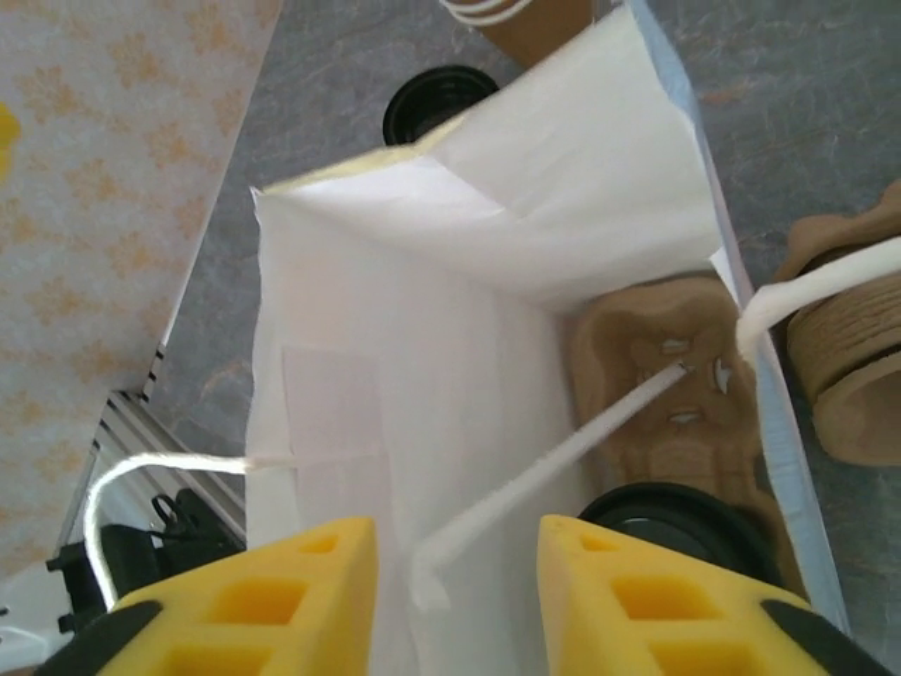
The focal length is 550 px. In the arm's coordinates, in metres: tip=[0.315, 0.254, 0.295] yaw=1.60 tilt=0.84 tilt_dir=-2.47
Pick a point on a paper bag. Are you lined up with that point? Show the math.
Paper bag: at (424, 354)
Where the gripper would land if it went straight down: (676, 479)
Gap right in the picture ≈ -0.080 m
Gap up in the picture ≈ 0.050 m
Picture right, in the arm's axes = (cos(yaw), sin(yaw)) = (cos(1.60), sin(1.60)) = (-0.029, 1.000)
Picture up, in the arm's axes = (-sin(yaw), cos(yaw)) = (-1.000, -0.029)
Move = gap right * picture right + gap up * picture up = -0.080 * (-0.029, 1.000) + 0.050 * (-1.000, -0.029) = (-0.048, -0.081) m
Target = tip + move = (0.315, 0.254) + (-0.048, -0.081) = (0.267, 0.173) m
Length of the move = sqrt((-0.048)^2 + (-0.081)^2) = 0.094 m
Lined up (within 0.02 m)? 0.094 >= 0.02, so no
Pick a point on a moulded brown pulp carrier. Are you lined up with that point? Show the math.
Moulded brown pulp carrier: at (655, 359)
Where the gripper would land if it went straight down: (676, 479)
Gap right in the picture ≈ -0.031 m
Gap up in the picture ≈ 0.064 m
Picture right, in the arm's axes = (cos(yaw), sin(yaw)) = (cos(1.60), sin(1.60)) = (-0.029, 1.000)
Picture up, in the arm's axes = (-sin(yaw), cos(yaw)) = (-1.000, -0.029)
Move = gap right * picture right + gap up * picture up = -0.031 * (-0.029, 1.000) + 0.064 * (-1.000, -0.029) = (-0.063, -0.033) m
Target = tip + move = (0.315, 0.254) + (-0.063, -0.033) = (0.252, 0.221) m
Length of the move = sqrt((-0.063)^2 + (-0.033)^2) = 0.071 m
Lined up (within 0.02 m)? 0.071 >= 0.02, so no
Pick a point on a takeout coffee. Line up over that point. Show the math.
Takeout coffee: at (676, 514)
Where the gripper would land if it went straight down: (676, 479)
Gap right in the picture ≈ 0.002 m
Gap up in the picture ≈ -0.013 m
Picture right, in the arm's axes = (cos(yaw), sin(yaw)) = (cos(1.60), sin(1.60)) = (-0.029, 1.000)
Picture up, in the arm's axes = (-sin(yaw), cos(yaw)) = (-1.000, -0.029)
Move = gap right * picture right + gap up * picture up = 0.002 * (-0.029, 1.000) + (-0.013) * (-1.000, -0.029) = (0.013, 0.002) m
Target = tip + move = (0.315, 0.254) + (0.013, 0.002) = (0.328, 0.256) m
Length of the move = sqrt(0.013^2 + 0.002^2) = 0.013 m
Lined up before the move (within 0.02 m)? 0.013 < 0.02, so yes
